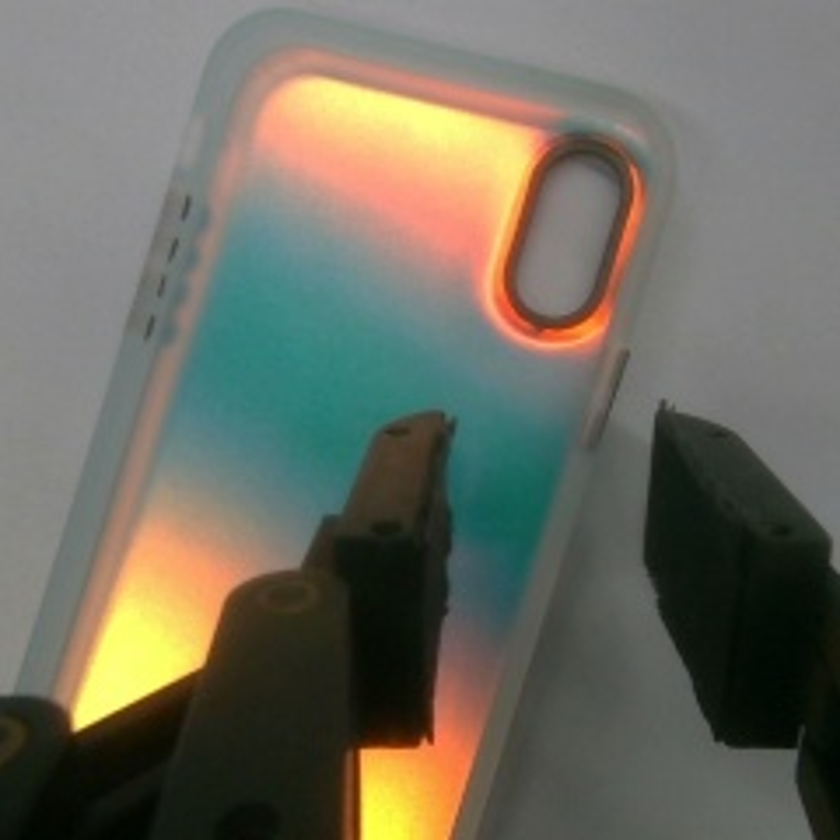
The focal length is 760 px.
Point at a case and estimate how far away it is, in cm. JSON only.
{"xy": [337, 313], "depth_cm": 12.9}
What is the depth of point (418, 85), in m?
0.128
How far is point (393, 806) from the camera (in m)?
0.127
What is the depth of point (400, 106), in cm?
12.8
